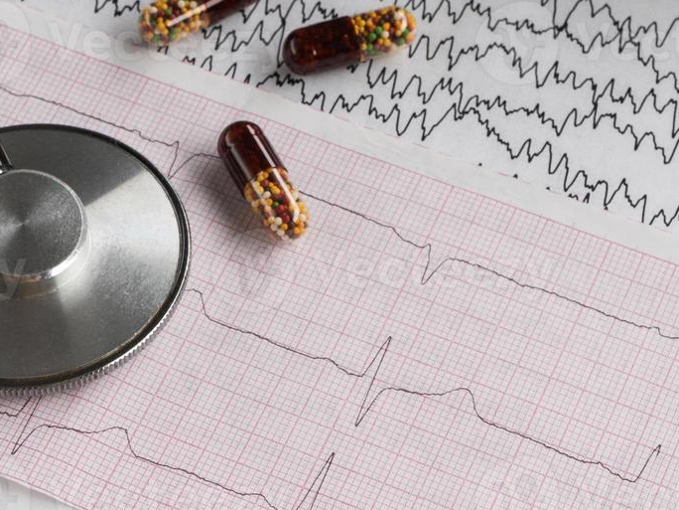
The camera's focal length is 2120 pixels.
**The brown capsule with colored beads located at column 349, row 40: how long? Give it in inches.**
0.8 in

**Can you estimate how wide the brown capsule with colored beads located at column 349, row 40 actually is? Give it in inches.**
0.3 in

